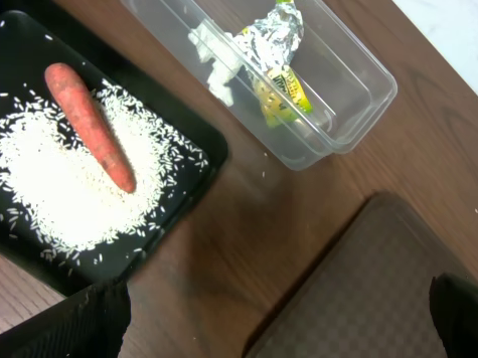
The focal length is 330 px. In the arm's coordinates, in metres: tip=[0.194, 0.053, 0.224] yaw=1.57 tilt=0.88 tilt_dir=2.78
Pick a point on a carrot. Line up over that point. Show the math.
Carrot: pixel (89, 137)
Spot straight below the gripper: (173, 293)
Error right in the image ≈ -0.091 m
Error up in the image ≈ 0.130 m
Image right, in the arm's axes = (cos(yaw), sin(yaw)) = (cos(1.57), sin(1.57)) = (0.001, 1.000)
Image up, in the arm's axes = (-sin(yaw), cos(yaw)) = (-1.000, 0.001)
Move = error right × image right + error up × image up = -0.091 × (0.001, 1.000) + 0.130 × (-1.000, 0.001) = (-0.130, -0.091) m
Target = tip + move = (0.194, 0.053) + (-0.130, -0.091) = (0.064, -0.038) m
Distance to move = √((-0.130)² + (-0.091)²) = 0.159 m
Already lined up (within 0.02 m)? 0.159 ≥ 0.02, so no
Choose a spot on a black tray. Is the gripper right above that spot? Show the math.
Black tray: pixel (204, 156)
Spot straight below the gripper: (173, 293)
Error right in the image ≈ 0.016 m
Error up in the image ≈ 0.138 m
Image right, in the arm's axes = (cos(yaw), sin(yaw)) = (cos(1.57), sin(1.57)) = (0.001, 1.000)
Image up, in the arm's axes = (-sin(yaw), cos(yaw)) = (-1.000, 0.001)
Move = error right × image right + error up × image up = 0.016 × (0.001, 1.000) + 0.138 × (-1.000, 0.001) = (-0.138, 0.016) m
Target = tip + move = (0.194, 0.053) + (-0.138, 0.016) = (0.056, 0.069) m
Distance to move = √((-0.138)² + 0.016²) = 0.139 m
Lined up (within 0.02 m)? 0.139 ≥ 0.02, so no
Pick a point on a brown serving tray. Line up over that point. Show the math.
Brown serving tray: pixel (394, 288)
Spot straight below the gripper: (173, 293)
Error right in the image ≈ 0.253 m
Error up in the image ≈ 0.008 m
Image right, in the arm's axes = (cos(yaw), sin(yaw)) = (cos(1.57), sin(1.57)) = (0.001, 1.000)
Image up, in the arm's axes = (-sin(yaw), cos(yaw)) = (-1.000, 0.001)
Move = error right × image right + error up × image up = 0.253 × (0.001, 1.000) + 0.008 × (-1.000, 0.001) = (-0.008, 0.253) m
Target = tip + move = (0.194, 0.053) + (-0.008, 0.253) = (0.186, 0.306) m
Distance to move = √((-0.008)² + 0.253²) = 0.253 m
Already lined up (within 0.02 m)? 0.253 ≥ 0.02, so no
